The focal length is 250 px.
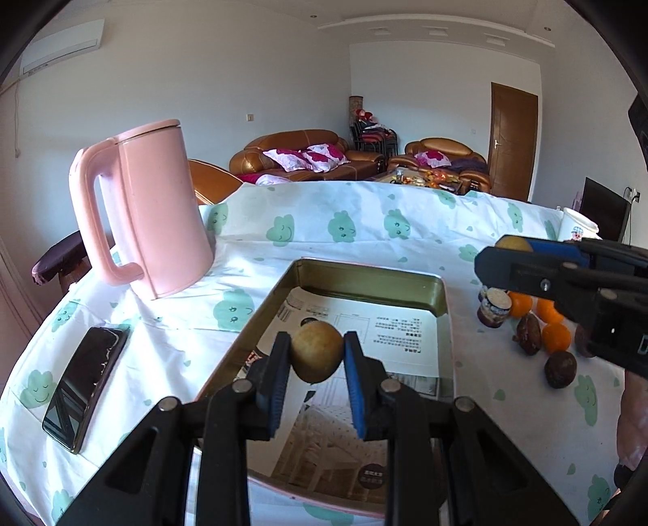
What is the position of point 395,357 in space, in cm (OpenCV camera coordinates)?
(6.7, 6.9, 19.6)

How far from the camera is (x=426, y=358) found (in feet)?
0.62

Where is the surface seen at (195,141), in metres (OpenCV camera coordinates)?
(-1.208, -1.346, 1.966)

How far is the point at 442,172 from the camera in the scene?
194.4 centimetres

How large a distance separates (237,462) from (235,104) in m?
3.00

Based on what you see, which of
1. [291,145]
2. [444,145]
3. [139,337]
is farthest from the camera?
[444,145]

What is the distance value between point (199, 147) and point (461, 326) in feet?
8.62

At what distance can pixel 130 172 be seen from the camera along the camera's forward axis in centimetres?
19.4

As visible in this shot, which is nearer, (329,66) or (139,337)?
(139,337)

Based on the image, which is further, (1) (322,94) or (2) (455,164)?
(1) (322,94)

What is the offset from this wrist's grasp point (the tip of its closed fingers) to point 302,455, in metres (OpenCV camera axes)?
(-0.009, 0.083, 0.001)

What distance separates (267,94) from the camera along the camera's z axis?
2415mm

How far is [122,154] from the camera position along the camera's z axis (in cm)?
17.8

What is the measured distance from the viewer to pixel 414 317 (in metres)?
0.23

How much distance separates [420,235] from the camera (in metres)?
0.38

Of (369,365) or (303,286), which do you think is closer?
(369,365)

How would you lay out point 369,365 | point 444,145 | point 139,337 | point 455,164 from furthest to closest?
1. point 444,145
2. point 455,164
3. point 139,337
4. point 369,365

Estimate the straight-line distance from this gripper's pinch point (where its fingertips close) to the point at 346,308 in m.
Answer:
0.12

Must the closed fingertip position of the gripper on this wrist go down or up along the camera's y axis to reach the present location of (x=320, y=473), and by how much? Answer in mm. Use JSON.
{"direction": "down", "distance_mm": 90}

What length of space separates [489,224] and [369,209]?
24.1 centimetres

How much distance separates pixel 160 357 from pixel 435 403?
0.743 ft

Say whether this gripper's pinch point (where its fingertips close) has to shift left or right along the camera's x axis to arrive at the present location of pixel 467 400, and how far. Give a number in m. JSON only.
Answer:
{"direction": "right", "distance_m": 0.050}

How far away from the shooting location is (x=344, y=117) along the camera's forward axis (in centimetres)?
377.2

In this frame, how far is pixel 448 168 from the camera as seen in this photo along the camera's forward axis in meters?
2.88

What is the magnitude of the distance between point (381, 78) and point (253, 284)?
4.85m

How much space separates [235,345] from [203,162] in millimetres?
1343

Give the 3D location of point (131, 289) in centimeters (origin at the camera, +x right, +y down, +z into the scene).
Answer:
(-27.3, 1.8, 28.8)
